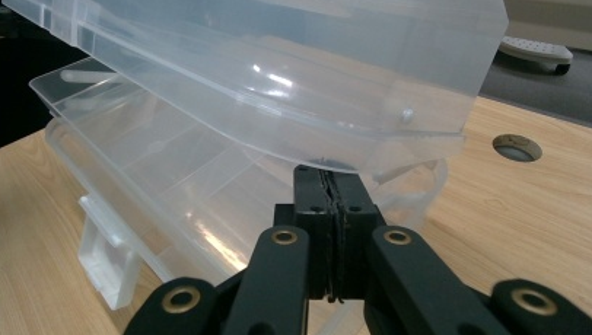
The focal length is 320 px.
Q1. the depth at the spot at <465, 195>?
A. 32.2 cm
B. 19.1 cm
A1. A.

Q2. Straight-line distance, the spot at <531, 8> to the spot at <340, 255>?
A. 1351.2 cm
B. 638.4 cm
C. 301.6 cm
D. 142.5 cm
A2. D.

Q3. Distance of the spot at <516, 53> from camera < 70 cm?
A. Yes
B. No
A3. B.

